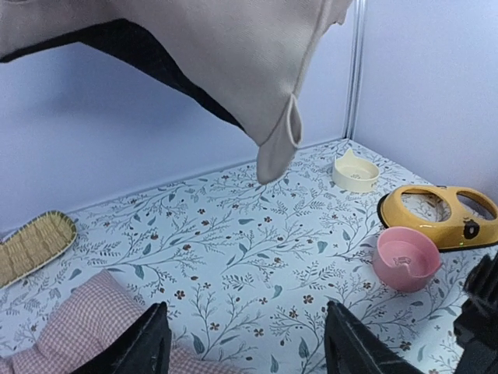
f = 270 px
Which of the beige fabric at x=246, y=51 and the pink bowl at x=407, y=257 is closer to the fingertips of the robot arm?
The beige fabric.
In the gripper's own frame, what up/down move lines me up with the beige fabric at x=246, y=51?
3.7 inches up.
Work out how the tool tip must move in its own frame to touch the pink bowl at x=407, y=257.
11.6 inches right; 8.4 inches down; 10.0 inches forward.
